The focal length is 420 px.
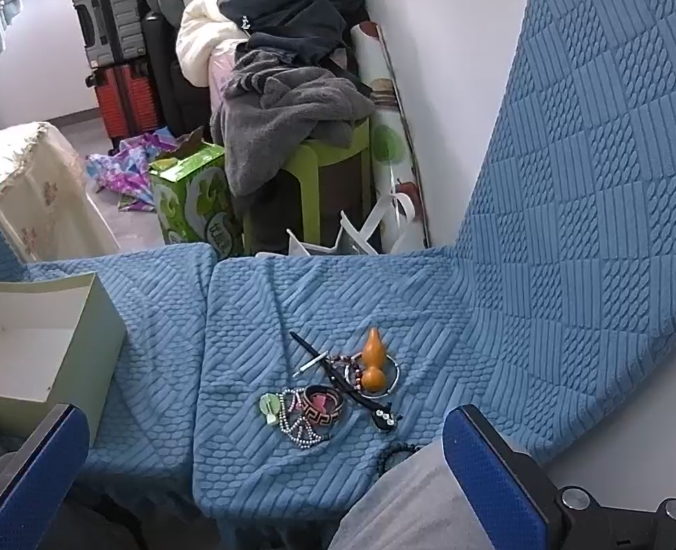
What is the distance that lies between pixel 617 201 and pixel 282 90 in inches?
26.15

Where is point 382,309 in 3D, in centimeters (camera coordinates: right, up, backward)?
(5.9, -4.5, -55.8)

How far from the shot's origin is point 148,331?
0.496m

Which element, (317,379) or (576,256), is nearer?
(576,256)

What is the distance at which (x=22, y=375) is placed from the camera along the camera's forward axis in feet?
1.434

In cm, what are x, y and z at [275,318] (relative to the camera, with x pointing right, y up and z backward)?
(-7.8, -5.4, -52.0)

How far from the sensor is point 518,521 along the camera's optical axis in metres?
0.071

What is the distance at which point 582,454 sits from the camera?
371 millimetres

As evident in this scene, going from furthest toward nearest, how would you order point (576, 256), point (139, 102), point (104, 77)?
point (139, 102) → point (104, 77) → point (576, 256)

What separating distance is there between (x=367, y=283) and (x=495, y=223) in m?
0.196

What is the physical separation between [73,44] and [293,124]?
1.886 metres

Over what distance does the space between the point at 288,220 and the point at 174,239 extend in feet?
1.022

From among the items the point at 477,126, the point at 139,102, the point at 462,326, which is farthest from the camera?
the point at 139,102

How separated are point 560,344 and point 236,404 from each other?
1.147 feet

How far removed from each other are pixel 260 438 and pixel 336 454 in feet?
0.267

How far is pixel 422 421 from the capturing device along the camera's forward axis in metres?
0.445

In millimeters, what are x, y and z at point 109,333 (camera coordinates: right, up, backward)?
(-270, -71, -447)

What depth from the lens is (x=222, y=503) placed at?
1.175ft

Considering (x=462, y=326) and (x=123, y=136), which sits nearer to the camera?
(x=462, y=326)

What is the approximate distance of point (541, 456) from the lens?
0.380m

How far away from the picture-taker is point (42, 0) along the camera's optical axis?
1.443 meters

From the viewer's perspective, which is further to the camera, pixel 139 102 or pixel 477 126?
pixel 139 102

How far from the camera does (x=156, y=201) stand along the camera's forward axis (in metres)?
0.962
